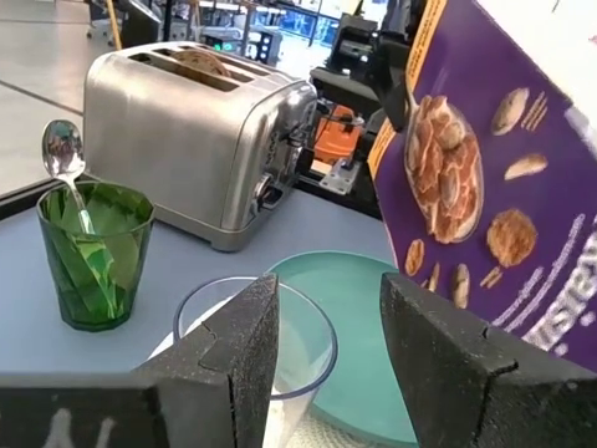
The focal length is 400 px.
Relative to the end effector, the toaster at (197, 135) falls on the left.
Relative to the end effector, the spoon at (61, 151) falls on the left.
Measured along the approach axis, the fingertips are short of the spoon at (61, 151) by 0.24 meters.
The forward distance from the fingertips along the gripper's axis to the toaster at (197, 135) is 0.37 meters.
